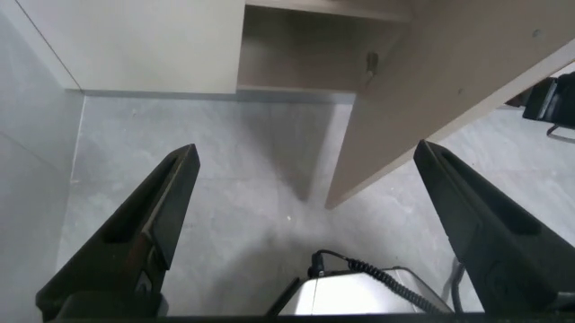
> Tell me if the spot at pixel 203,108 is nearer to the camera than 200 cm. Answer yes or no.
yes
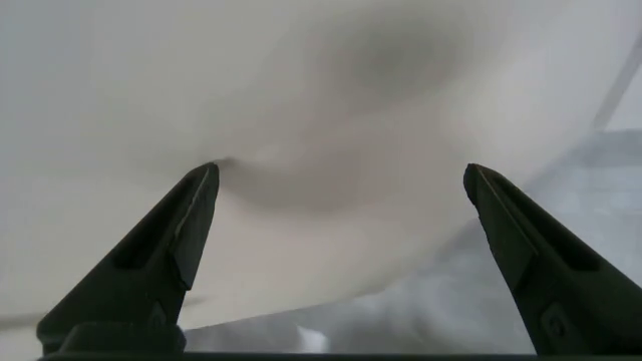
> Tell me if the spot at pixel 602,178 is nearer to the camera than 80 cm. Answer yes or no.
yes
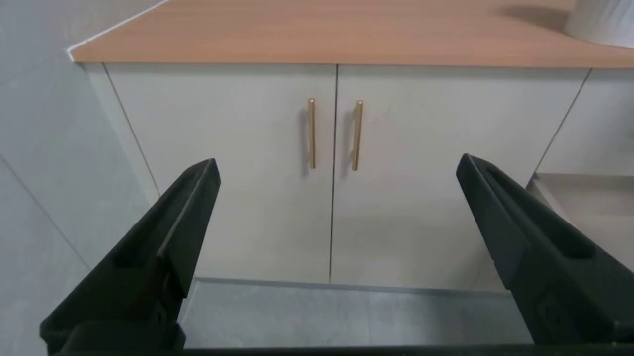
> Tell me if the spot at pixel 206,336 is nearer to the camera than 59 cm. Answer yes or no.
no
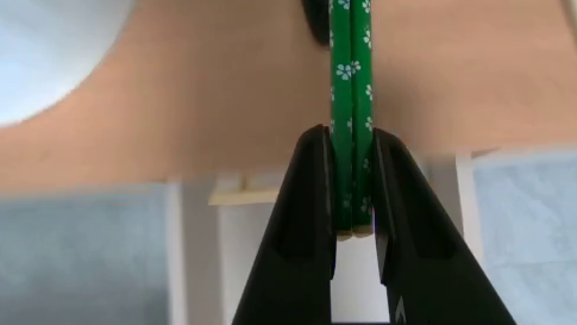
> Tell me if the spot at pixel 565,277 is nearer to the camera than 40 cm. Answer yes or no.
no
